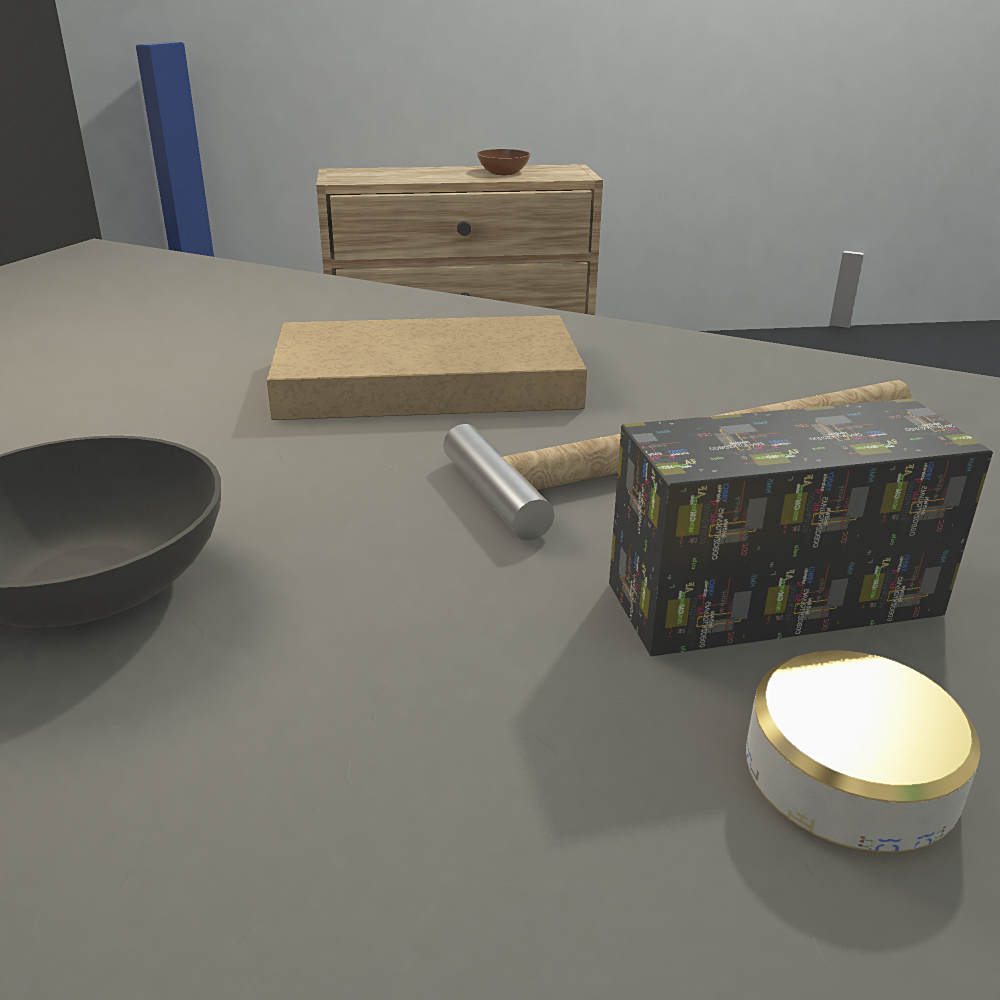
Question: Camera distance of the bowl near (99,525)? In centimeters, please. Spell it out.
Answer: fifty-five centimetres

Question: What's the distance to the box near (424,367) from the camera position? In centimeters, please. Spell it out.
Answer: seventy centimetres

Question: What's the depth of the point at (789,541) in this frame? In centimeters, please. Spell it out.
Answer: forty-four centimetres

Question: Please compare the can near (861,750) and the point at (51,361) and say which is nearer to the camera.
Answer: the can near (861,750)

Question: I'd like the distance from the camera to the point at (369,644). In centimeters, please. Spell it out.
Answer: forty-seven centimetres

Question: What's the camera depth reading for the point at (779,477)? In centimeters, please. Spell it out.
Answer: forty-two centimetres

